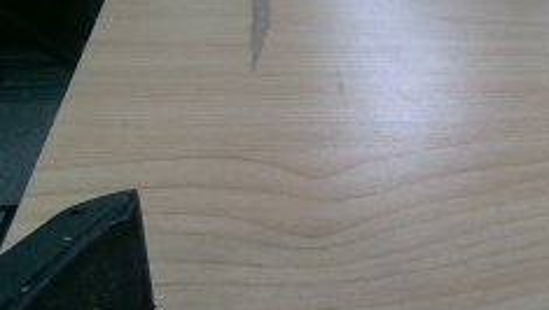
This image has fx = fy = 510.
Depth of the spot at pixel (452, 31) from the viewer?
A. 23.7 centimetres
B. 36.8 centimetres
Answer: A. 23.7 centimetres
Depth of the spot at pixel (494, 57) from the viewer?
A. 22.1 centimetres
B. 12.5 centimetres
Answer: A. 22.1 centimetres
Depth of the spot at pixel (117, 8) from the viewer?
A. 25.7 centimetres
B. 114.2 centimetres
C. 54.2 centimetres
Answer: A. 25.7 centimetres
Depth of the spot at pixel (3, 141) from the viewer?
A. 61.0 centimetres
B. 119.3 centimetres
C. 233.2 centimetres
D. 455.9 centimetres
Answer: B. 119.3 centimetres
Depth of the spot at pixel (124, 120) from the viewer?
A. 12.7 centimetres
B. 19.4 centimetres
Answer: B. 19.4 centimetres
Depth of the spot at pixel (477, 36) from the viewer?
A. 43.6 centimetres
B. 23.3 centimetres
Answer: B. 23.3 centimetres
